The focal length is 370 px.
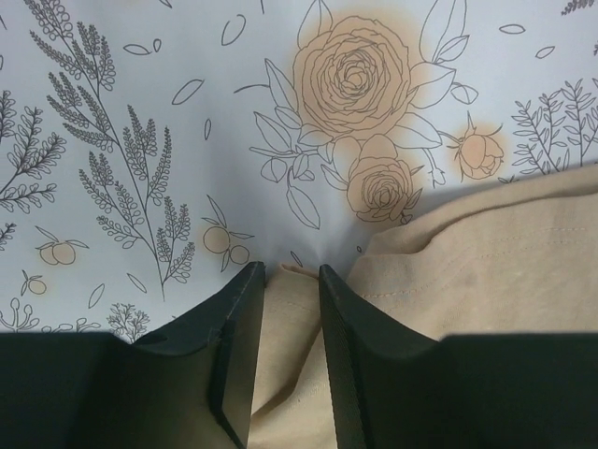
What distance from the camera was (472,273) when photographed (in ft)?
0.506

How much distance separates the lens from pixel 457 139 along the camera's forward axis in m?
0.136

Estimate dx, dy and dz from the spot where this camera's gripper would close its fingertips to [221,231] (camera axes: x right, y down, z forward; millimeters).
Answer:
(-26, -17, -6)

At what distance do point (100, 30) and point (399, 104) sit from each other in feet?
0.331

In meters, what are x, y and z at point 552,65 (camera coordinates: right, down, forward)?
(0.092, -0.057, 0.127)

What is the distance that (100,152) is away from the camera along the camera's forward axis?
0.128 metres

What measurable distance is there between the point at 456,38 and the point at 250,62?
2.73 inches

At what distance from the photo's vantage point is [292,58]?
0.396 ft

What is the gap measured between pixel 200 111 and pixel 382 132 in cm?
6.5

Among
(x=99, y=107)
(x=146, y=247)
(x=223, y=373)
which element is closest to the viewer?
(x=223, y=373)

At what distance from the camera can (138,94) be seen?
0.122m

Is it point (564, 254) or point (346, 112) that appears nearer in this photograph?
point (346, 112)

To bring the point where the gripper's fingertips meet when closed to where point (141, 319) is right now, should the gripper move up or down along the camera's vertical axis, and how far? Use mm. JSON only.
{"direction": "down", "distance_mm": 21}

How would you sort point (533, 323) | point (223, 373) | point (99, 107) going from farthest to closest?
point (533, 323)
point (99, 107)
point (223, 373)

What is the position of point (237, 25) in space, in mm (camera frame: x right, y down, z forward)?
(-17, -64, 116)

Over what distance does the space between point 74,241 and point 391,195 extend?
124 millimetres

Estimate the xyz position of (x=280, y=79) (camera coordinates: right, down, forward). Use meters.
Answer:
(-0.004, -0.050, 0.123)

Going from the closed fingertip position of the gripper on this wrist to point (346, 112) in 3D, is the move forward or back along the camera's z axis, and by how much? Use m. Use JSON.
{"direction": "back", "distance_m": 0.021}

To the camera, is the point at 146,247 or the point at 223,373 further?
the point at 146,247

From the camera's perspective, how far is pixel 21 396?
3.0 centimetres

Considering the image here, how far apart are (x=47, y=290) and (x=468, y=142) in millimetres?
176

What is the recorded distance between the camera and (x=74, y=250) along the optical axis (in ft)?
0.466

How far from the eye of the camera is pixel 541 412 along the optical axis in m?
0.029

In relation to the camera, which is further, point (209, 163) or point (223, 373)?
point (209, 163)

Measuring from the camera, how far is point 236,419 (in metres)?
0.085

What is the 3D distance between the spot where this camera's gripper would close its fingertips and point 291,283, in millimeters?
5

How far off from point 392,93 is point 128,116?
9.2 cm
